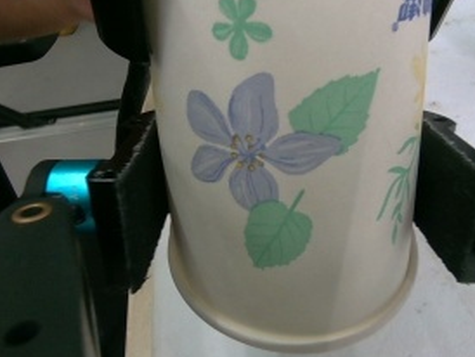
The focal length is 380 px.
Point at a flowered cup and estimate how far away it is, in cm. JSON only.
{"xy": [288, 28], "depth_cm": 6.4}
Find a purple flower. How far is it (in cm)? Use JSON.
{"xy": [238, 136], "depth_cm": 7.3}
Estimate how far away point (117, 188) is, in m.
0.07
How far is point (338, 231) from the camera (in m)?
0.08
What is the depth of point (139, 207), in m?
0.08
